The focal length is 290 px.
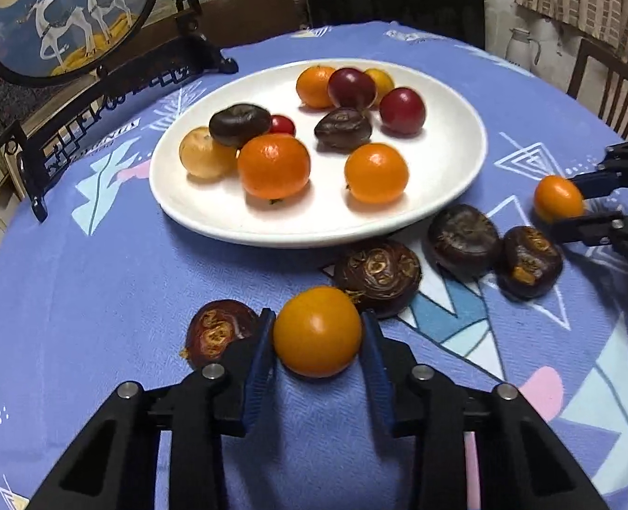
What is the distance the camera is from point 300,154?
0.511ft

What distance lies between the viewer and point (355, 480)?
0.091 m

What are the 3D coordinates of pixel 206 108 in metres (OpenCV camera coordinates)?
(-0.106, -0.142, 0.242)

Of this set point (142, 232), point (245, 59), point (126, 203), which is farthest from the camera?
point (245, 59)

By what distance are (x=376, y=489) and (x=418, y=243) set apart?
129mm

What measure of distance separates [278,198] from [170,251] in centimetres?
8.4

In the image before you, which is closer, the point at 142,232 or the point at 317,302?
the point at 317,302

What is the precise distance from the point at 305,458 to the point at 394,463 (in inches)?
1.47

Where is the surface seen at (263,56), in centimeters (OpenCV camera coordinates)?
(-9.4, -36.2, 43.0)

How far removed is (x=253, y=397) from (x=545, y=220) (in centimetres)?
19.1

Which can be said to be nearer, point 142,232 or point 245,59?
point 142,232

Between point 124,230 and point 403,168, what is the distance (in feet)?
0.701

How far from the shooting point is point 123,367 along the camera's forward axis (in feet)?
0.429

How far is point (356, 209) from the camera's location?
0.549 ft

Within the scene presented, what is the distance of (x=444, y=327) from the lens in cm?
12.7

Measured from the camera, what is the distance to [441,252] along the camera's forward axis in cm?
13.4

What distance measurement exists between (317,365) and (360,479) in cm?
5.6

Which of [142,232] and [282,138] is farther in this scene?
[142,232]

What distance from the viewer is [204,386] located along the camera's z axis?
0.235ft

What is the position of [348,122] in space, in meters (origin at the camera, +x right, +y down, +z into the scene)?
(0.025, -0.094, 0.188)

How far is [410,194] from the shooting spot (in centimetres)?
17.0

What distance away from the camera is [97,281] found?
0.171 m

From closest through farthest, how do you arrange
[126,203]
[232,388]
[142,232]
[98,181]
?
[232,388] < [142,232] < [126,203] < [98,181]
